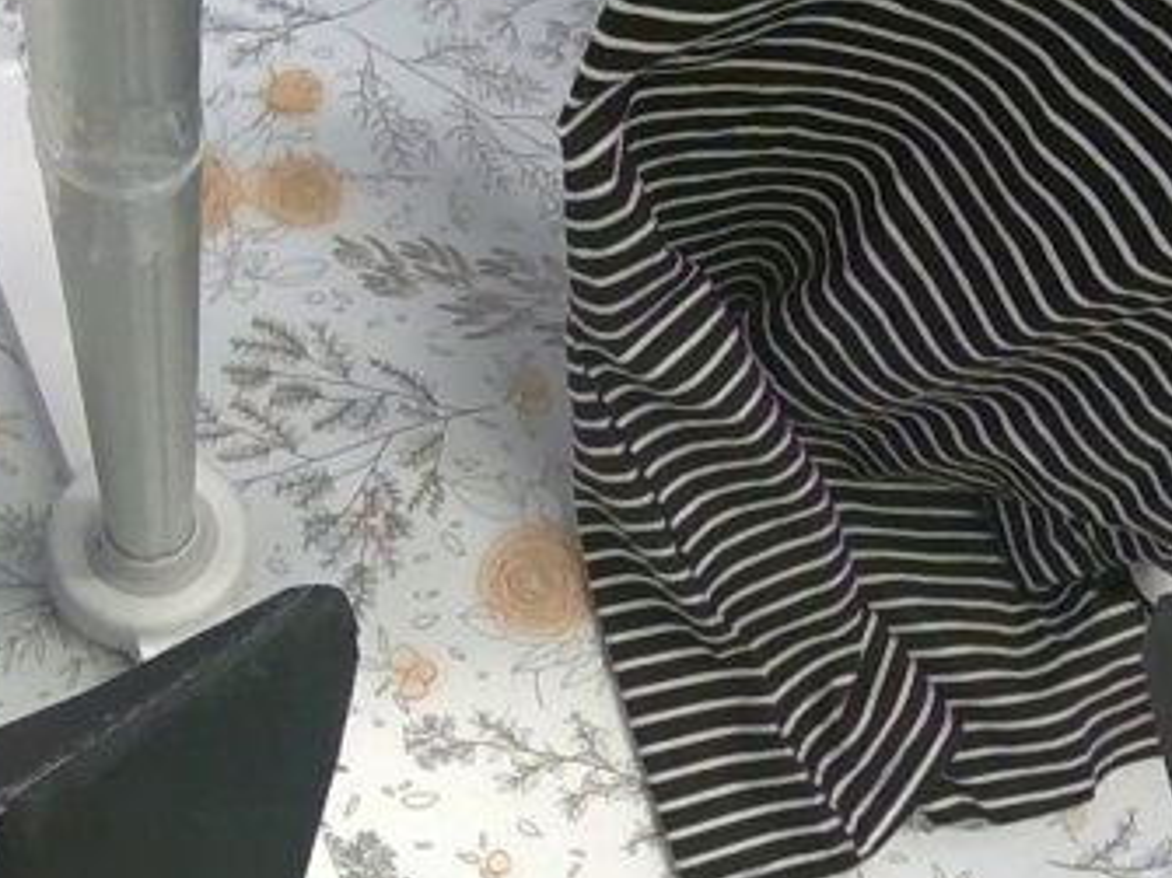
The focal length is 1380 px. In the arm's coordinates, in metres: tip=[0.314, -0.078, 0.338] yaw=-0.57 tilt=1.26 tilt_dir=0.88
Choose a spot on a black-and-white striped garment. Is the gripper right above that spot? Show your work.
Black-and-white striped garment: at (1023, 257)
Going straight down, the gripper lands at: (391, 851)
Gap right in the picture ≈ 0.131 m
Gap up in the picture ≈ 0.147 m
Picture right, in the arm's axes = (cos(yaw), sin(yaw)) = (cos(-0.57), sin(-0.57)) = (0.842, -0.540)
Picture up, in the arm's axes = (-sin(yaw), cos(yaw)) = (0.540, 0.842)
Move = gap right × picture right + gap up × picture up = 0.131 × (0.842, -0.540) + 0.147 × (0.540, 0.842) = (0.190, 0.053) m
Goal = tip + move = (0.314, -0.078) + (0.190, 0.053) = (0.504, -0.025) m
Distance to move = √(0.190² + 0.053²) = 0.197 m
Lined up (within 0.02 m)? 0.197 ≥ 0.02, so no
